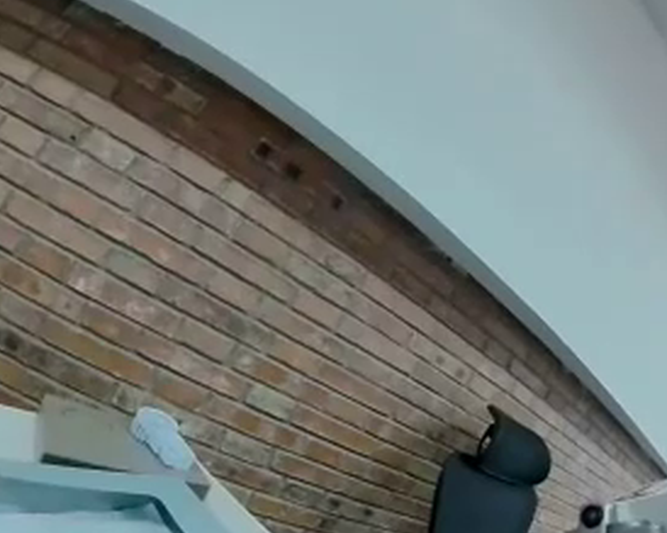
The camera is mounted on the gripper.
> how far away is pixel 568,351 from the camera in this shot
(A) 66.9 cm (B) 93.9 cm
(B) 93.9 cm
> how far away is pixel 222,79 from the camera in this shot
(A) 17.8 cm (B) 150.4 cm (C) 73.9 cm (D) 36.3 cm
(C) 73.9 cm
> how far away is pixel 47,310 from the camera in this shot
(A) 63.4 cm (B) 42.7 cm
(A) 63.4 cm
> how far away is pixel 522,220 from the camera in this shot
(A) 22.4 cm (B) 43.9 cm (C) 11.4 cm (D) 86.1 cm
(D) 86.1 cm
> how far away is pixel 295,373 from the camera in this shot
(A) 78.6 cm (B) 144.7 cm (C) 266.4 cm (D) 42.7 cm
(A) 78.6 cm
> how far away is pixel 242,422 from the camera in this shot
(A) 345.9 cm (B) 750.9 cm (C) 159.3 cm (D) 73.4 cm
(D) 73.4 cm
